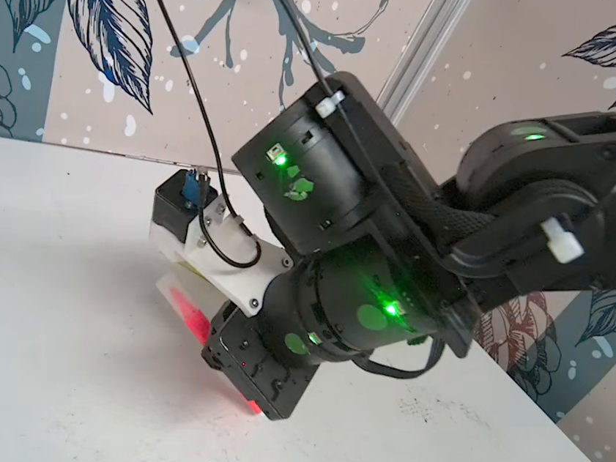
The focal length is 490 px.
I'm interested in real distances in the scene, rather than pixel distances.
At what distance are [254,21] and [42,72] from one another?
294 mm

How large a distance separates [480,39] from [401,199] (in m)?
0.69

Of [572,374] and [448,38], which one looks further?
[448,38]

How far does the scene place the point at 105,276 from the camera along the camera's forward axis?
442 millimetres

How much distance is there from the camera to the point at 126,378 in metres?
0.36

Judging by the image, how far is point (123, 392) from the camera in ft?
1.16

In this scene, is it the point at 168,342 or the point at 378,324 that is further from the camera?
the point at 168,342

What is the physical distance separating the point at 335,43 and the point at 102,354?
1.988 feet

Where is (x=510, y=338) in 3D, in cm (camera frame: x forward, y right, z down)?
(77.8, 29.5, 15.2)

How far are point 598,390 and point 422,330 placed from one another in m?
0.58

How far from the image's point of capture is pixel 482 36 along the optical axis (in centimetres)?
83.0

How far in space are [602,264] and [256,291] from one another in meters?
0.18

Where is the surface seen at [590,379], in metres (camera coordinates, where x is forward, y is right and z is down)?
(0.703, 0.369, 0.186)

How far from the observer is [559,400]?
0.73 meters

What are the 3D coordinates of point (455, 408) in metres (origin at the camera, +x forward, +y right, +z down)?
(0.574, 0.162, 0.188)

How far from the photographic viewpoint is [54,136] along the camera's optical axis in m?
0.61

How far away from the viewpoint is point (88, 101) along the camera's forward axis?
61.6 centimetres

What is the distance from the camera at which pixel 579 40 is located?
729mm

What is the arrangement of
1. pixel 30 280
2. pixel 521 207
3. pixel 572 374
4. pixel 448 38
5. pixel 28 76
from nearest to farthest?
pixel 521 207, pixel 30 280, pixel 28 76, pixel 572 374, pixel 448 38

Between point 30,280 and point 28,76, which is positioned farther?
point 28,76

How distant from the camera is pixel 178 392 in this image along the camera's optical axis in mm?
381

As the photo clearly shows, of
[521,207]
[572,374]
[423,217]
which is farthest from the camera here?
[572,374]

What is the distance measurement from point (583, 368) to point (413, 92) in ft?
1.59
